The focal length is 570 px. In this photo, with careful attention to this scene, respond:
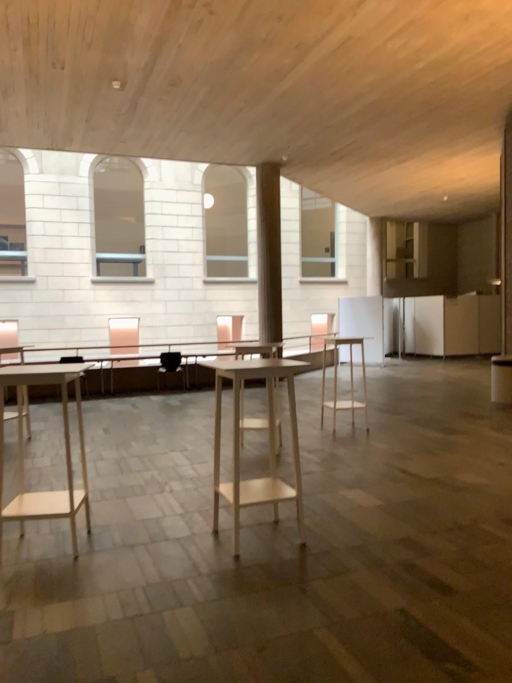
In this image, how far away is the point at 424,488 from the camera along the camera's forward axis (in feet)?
15.5

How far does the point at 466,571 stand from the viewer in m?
3.29

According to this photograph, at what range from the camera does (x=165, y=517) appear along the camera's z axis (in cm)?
418

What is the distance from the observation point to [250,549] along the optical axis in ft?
11.7

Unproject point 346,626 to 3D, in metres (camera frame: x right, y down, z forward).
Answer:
(0.43, 1.36, 2.69)

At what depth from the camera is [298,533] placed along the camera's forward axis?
381cm

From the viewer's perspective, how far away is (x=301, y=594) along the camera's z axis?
9.85 feet

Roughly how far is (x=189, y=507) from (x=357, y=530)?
51.8 inches

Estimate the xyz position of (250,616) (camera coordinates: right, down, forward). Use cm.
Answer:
(-3, 137, 280)

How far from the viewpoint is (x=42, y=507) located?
3633mm

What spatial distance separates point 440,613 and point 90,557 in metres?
2.06

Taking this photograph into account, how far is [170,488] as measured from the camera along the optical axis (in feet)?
15.9

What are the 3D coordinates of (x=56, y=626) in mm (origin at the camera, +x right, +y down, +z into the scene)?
(-970, 1387, 2736)

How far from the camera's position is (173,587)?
3119mm
